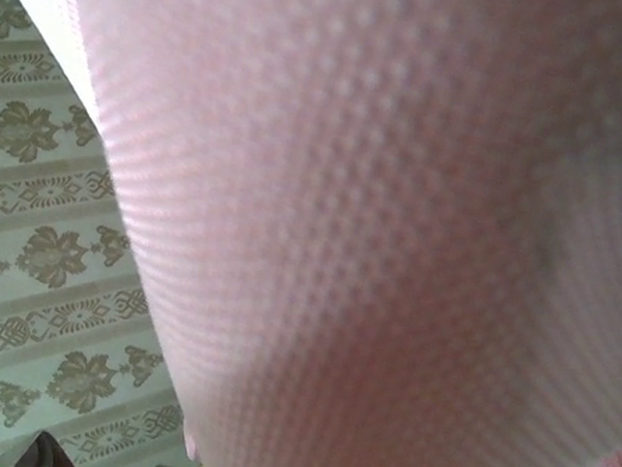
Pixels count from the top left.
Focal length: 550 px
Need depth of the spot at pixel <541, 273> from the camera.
Roughly 1.9 in
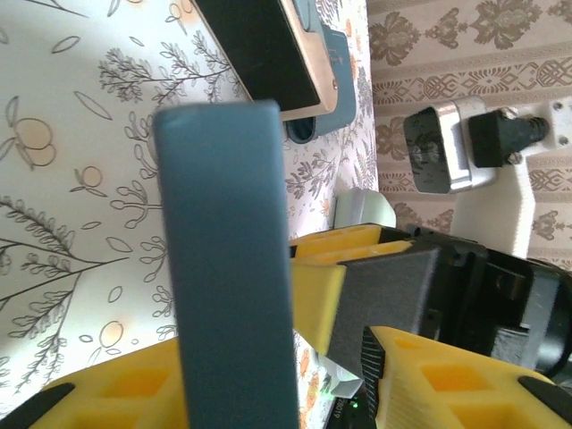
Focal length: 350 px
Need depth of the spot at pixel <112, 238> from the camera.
Roughly 4.7 in
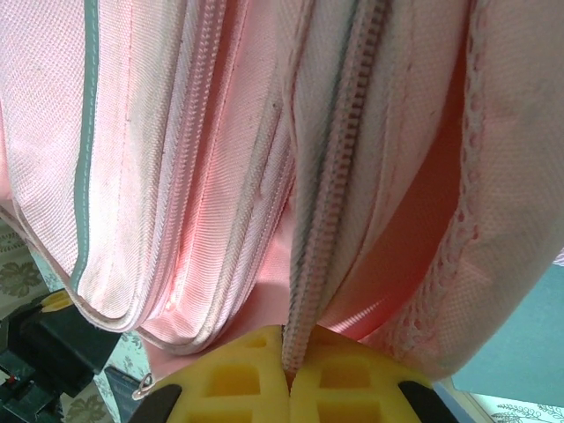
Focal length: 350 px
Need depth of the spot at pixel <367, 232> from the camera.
Roughly 2.8 in
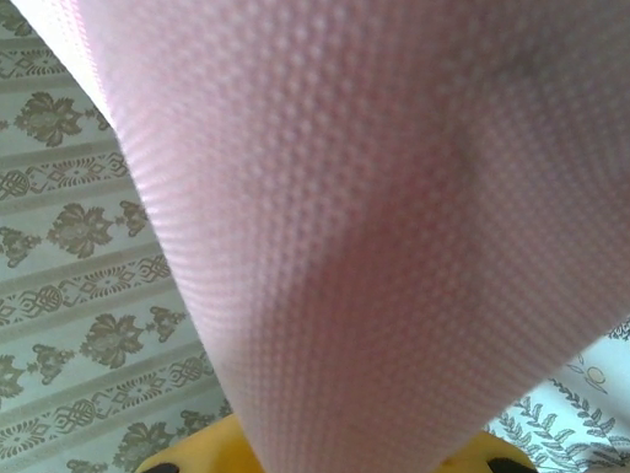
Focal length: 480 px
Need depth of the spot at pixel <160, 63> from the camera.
Roughly 1.7 in
